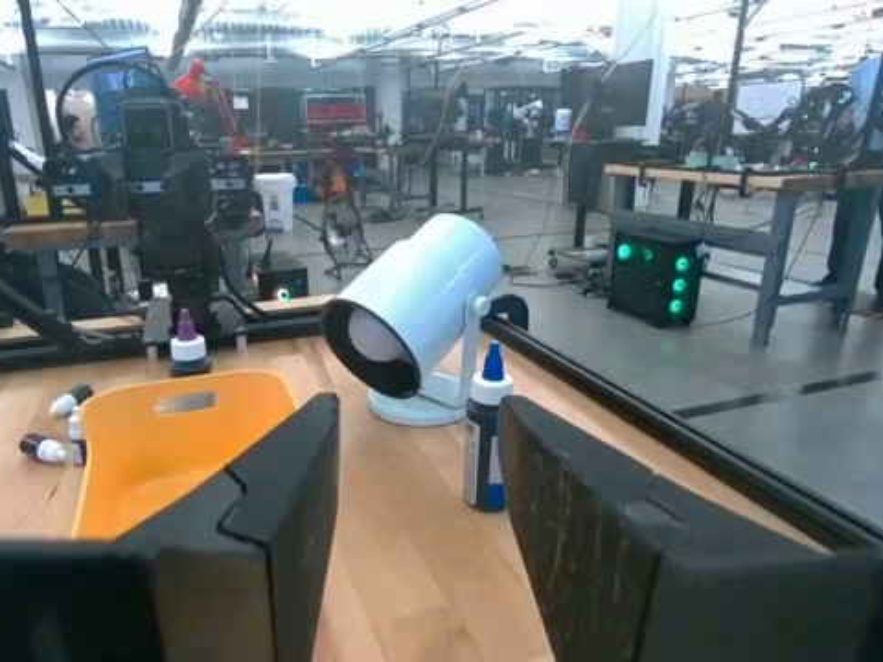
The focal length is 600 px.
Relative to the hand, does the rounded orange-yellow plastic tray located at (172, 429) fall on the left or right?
Left.

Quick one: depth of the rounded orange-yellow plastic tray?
17.2 inches.

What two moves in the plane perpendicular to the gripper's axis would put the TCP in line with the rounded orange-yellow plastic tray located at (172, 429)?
6.1 inches to the left, 6.6 inches down.

